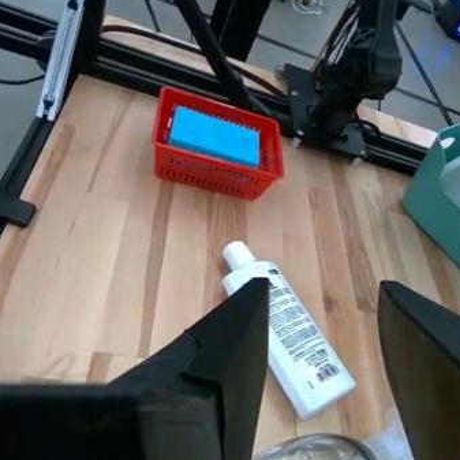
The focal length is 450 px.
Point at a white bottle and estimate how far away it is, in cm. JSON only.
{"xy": [314, 377], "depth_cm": 38.4}
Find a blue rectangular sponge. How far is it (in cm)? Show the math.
Location: (205, 135)
Edge pixels: (172, 125), (259, 149)
Size in the image = √((259 - 172)² + (149 - 125)²) = 90 px
Physical size ≈ 10.3 cm
Distance from the camera = focal length × physical size / size in the image = 450 × 10.3 / 90 = 51.5 cm
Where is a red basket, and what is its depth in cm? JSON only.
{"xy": [183, 165], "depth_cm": 49.6}
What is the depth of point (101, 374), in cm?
34.9
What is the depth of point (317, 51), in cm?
302.8
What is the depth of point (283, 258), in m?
0.512
